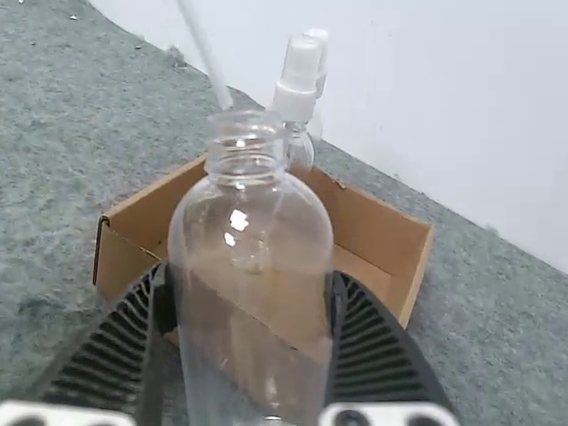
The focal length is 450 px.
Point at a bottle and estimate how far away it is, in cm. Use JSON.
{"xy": [243, 328], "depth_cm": 11.5}
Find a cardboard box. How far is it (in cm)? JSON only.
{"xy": [382, 243], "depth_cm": 32.9}
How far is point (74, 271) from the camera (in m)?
0.24
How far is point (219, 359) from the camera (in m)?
0.12
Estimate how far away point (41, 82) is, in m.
0.40
